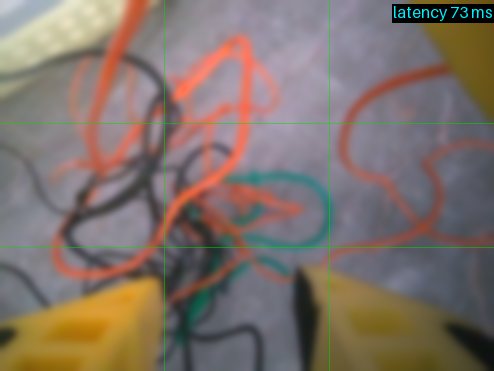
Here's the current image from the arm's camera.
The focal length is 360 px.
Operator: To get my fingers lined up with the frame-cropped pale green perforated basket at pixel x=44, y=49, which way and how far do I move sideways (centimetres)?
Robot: 10.5 centimeters left
